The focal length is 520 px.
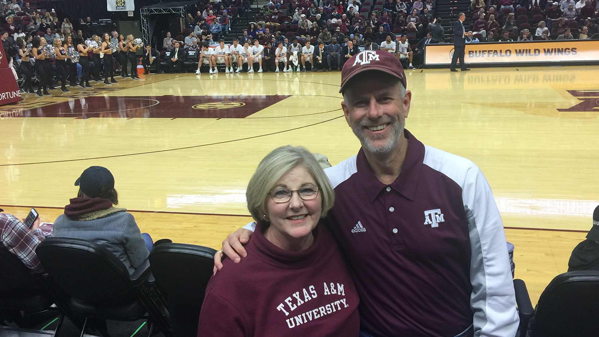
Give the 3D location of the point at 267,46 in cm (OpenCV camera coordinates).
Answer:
(-121, -456, 1939)

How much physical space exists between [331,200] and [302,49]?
1773 centimetres

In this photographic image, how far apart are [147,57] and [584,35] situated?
15.5 m

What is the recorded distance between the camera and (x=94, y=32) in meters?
23.1

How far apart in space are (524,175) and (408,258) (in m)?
4.23

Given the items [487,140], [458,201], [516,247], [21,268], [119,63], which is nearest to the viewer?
[458,201]

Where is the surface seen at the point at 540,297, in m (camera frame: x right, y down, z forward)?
(0.91, 0.49, 1.95)

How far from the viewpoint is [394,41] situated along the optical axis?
17953mm

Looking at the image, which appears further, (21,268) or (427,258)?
(21,268)

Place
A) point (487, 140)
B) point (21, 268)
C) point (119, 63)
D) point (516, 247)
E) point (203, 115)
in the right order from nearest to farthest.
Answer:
point (21, 268), point (516, 247), point (487, 140), point (203, 115), point (119, 63)

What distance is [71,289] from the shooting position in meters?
2.55

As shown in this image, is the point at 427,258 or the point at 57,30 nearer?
the point at 427,258

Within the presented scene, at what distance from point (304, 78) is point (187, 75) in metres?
5.18

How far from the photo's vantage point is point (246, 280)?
1619mm

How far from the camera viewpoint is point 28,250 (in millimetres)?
2791

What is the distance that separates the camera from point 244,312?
5.24 feet

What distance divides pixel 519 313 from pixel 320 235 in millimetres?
890

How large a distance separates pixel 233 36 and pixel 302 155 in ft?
70.6

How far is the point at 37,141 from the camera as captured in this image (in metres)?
8.30

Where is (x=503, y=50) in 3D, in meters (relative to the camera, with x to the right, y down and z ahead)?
(6.44, -3.73, 16.42)

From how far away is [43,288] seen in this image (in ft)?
9.39

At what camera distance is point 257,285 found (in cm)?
162
